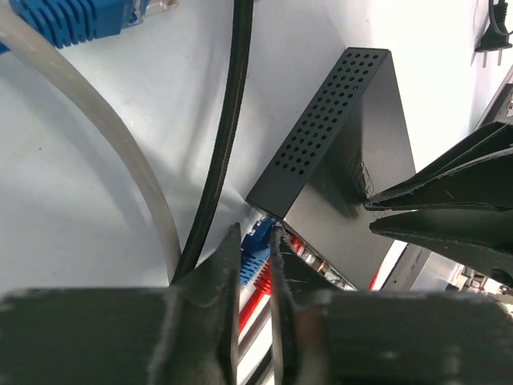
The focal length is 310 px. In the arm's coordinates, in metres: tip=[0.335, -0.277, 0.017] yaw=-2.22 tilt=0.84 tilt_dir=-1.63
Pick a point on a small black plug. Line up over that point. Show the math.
Small black plug: at (492, 42)
Spot straight below the gripper: (255, 232)
Offset right in the picture: about 0.321 m
Offset up in the picture: about 0.079 m
Picture right, in the arm's axes = (cos(yaw), sin(yaw)) = (cos(-2.22), sin(-2.22)) = (-0.605, -0.797)
Picture up, in the arm's axes = (-sin(yaw), cos(yaw)) = (0.797, -0.605)
Move = offset right * picture right + offset up * picture up = 0.321 * (-0.605, -0.797) + 0.079 * (0.797, -0.605) = (-0.131, -0.304) m
New position = tip + move = (0.335, -0.277) + (-0.131, -0.304) = (0.204, -0.581) m
Length of the move = sqrt((-0.131)^2 + (-0.304)^2) = 0.331 m
Lined up already (within 0.02 m)? 0.331 >= 0.02, so no
